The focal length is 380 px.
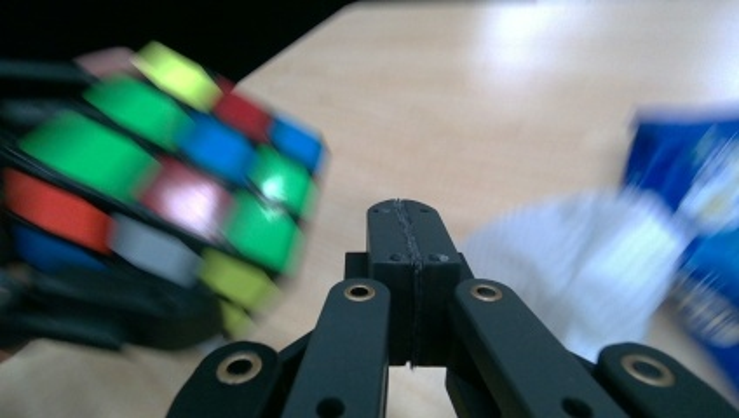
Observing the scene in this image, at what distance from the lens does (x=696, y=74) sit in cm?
26.7

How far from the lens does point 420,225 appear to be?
0.093 metres

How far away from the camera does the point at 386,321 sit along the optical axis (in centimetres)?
6.3

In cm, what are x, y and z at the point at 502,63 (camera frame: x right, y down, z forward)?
(12.5, -13.5, 35.1)

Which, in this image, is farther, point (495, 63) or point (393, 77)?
point (393, 77)

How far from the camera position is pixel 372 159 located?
30.4 cm

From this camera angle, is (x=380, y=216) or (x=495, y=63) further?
(x=495, y=63)

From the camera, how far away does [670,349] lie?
0.510ft

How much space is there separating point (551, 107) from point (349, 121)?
171 millimetres

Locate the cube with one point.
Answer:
[166,166]

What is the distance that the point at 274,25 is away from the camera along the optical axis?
3.546 ft

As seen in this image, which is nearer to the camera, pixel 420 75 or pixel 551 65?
pixel 551 65

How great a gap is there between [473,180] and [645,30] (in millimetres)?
226

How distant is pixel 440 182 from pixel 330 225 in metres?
0.082

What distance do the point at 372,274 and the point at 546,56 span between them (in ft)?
1.110

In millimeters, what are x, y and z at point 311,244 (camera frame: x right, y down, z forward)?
(-38, 24, 255)

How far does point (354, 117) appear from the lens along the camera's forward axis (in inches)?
14.02

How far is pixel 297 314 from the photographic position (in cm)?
21.9
